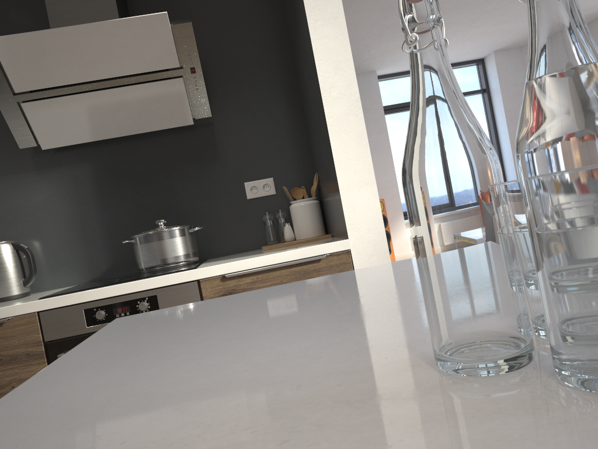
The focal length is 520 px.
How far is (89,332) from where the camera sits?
1937 millimetres

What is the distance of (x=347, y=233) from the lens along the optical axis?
2034mm

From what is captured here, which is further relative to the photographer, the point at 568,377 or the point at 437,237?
the point at 437,237

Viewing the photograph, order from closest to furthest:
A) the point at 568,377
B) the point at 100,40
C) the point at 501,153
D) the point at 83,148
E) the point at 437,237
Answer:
the point at 568,377
the point at 437,237
the point at 100,40
the point at 83,148
the point at 501,153

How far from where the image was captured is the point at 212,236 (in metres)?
2.57

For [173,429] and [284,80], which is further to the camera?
[284,80]

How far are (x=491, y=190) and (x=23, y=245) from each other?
2.43 meters

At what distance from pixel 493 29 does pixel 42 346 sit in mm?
7062

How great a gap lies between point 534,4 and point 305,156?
2.35m

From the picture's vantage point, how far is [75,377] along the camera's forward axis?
54cm

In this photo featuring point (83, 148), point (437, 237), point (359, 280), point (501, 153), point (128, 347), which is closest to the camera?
point (437, 237)

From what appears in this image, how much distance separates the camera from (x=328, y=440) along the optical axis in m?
0.28

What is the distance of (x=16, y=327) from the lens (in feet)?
6.27

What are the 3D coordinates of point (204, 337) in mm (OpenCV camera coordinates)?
(-113, 136, 622)

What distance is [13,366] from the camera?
1.91 m

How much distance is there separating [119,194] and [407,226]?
250 inches

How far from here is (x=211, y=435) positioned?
1.04 feet

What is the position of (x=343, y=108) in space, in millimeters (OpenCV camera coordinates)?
(175, -455, 2034)

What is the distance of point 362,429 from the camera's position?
0.28 m

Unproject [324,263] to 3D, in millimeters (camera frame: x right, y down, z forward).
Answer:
(99, 154, 2023)

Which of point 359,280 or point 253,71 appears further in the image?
point 253,71

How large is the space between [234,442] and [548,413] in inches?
6.7

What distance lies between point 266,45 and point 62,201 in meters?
1.27
